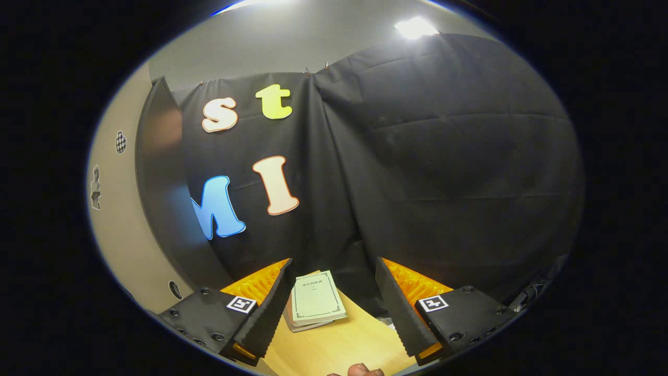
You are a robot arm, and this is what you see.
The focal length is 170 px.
For this image, determine the depth of the spot at pixel 395,115. Give it in cm. Roughly is fine.
Answer:
About 57 cm
So how far away from us is the spot at pixel 468,146 in this picture (cm)? Roughly is fine.
Answer:
About 43 cm
The spot at pixel 468,146 is how far from the spot at pixel 265,192 (cm)? Roughly is fine.
Answer:
About 83 cm
